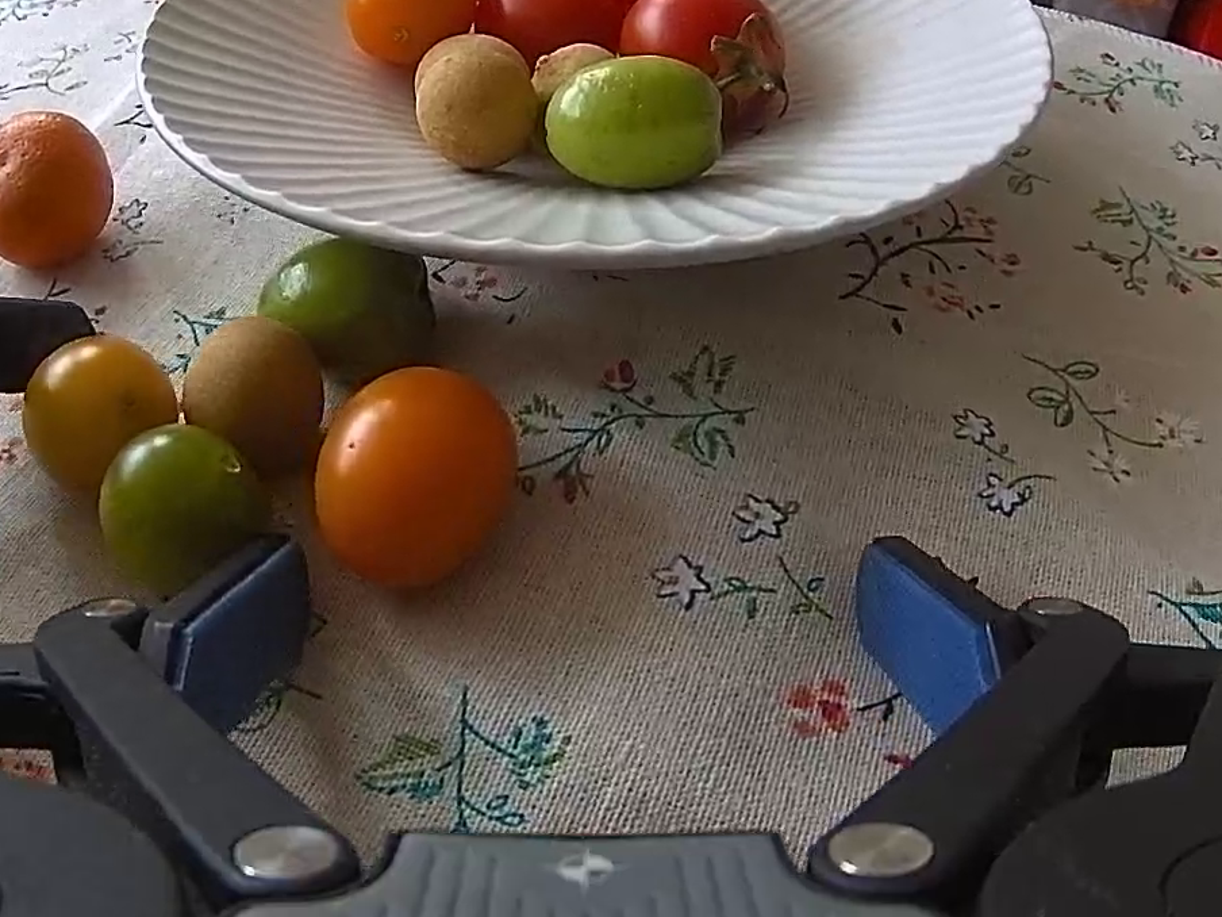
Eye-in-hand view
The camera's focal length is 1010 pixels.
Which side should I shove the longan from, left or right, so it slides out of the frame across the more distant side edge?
Left
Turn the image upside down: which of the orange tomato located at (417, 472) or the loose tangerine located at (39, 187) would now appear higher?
The orange tomato
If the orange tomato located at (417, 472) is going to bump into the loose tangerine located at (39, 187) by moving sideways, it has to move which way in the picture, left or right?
Left
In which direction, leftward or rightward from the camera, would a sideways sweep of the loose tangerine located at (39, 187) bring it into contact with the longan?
Rightward
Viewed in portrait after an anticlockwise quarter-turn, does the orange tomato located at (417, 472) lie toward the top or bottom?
Bottom
